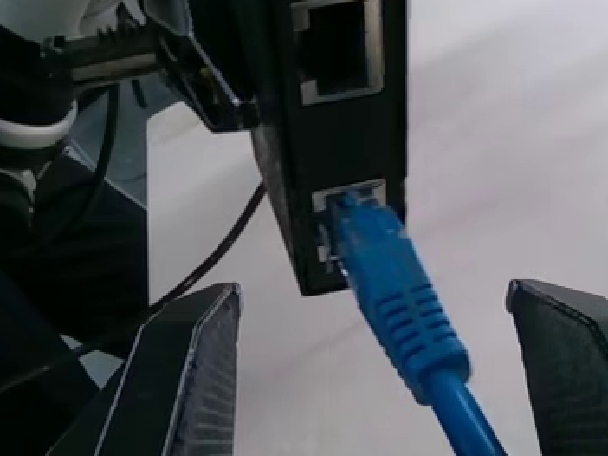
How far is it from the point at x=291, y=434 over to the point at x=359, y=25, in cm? approximately 21.4 centimetres
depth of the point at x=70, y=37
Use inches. approximately 9.9 inches
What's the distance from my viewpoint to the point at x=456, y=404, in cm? approximately 7.9 centimetres
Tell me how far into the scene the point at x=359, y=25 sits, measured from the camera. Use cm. approximately 10.7 centimetres
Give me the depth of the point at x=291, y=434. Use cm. approximately 28.4 centimetres
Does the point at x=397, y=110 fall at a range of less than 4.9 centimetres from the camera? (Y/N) N
